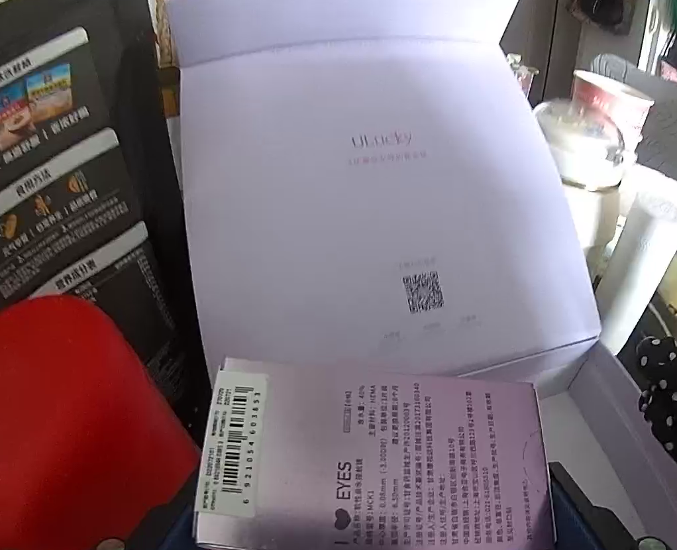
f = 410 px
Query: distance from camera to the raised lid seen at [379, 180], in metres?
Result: roughly 0.21 metres
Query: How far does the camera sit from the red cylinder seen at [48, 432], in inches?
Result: roughly 3 inches
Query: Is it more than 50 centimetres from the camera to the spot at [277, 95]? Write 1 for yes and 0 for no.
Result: 0
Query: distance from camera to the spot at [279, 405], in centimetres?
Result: roughly 10 centimetres
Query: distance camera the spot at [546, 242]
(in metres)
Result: roughly 0.22 metres
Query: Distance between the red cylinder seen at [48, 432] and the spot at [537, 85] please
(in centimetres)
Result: roughly 308 centimetres
